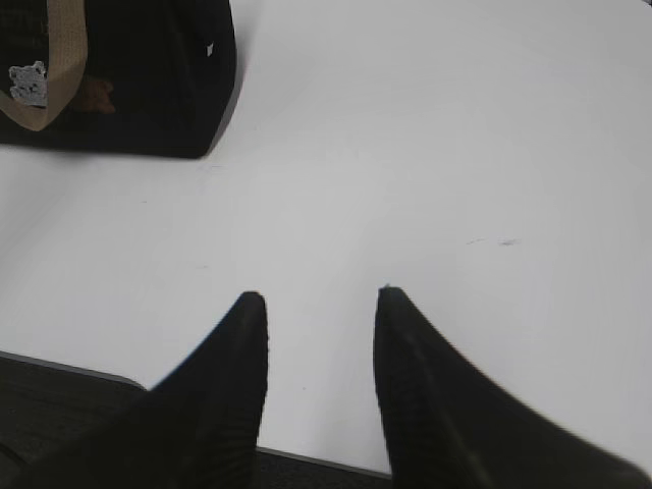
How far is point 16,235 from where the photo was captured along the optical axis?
0.385m

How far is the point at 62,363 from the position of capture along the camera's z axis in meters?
0.326

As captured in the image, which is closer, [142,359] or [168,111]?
[142,359]

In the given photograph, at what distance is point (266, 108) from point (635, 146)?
32.3 cm

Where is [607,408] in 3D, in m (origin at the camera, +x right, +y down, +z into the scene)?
(0.168, 0.110, 0.304)

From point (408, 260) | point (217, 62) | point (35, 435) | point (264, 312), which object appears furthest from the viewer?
point (217, 62)

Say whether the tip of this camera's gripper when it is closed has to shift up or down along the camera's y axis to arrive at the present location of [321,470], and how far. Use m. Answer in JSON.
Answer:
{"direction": "down", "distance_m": 0.114}

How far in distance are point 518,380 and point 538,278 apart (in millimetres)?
79

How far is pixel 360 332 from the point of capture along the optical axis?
1.095ft

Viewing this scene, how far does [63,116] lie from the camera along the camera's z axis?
0.428m

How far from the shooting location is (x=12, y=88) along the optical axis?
41.5cm

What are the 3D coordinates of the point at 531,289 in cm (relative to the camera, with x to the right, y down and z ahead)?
(14.1, 4.4, 35.0)

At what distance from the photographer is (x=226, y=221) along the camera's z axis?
38.7cm

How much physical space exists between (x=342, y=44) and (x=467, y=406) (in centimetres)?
49.1

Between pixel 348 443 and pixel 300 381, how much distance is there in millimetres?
47

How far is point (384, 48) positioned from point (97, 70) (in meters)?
0.271

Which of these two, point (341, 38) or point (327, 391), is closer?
point (327, 391)

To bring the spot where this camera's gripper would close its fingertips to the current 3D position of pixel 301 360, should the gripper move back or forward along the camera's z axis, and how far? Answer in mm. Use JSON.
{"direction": "forward", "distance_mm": 202}

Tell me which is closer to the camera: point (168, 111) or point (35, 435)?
point (35, 435)

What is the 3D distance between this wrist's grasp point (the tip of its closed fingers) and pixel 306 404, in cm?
20.5

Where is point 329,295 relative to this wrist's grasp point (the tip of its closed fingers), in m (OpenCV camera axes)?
(0.002, 0.024, 0.228)

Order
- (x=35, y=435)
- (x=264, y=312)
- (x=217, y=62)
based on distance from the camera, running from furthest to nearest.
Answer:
1. (x=217, y=62)
2. (x=35, y=435)
3. (x=264, y=312)

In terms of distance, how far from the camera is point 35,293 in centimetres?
35.6

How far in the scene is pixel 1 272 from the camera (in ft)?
1.200

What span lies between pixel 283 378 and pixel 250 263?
8.9 centimetres

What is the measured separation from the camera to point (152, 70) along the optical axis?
399mm

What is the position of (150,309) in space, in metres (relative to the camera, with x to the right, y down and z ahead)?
(-0.123, 0.057, 0.346)
